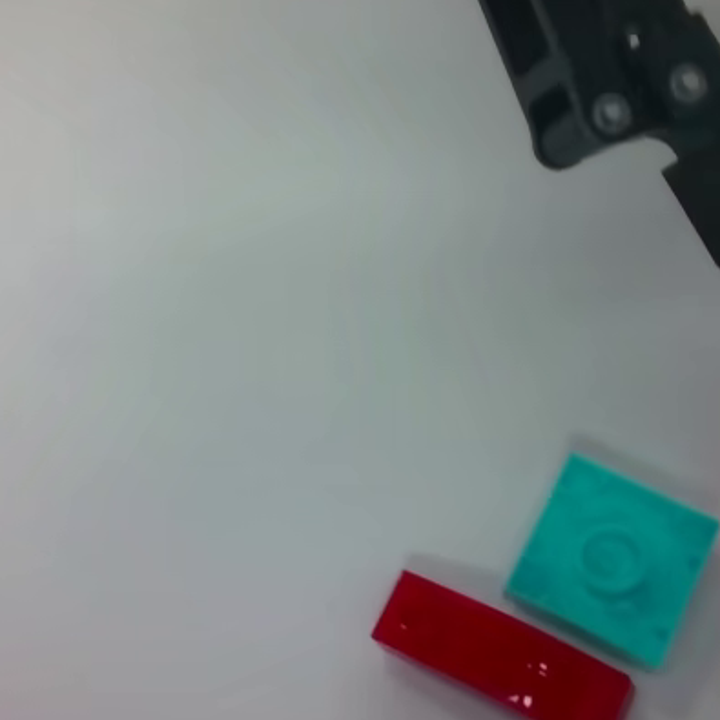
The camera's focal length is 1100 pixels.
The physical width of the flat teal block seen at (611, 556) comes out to 0.032 m.
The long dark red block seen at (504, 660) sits 0.210 m from the camera.
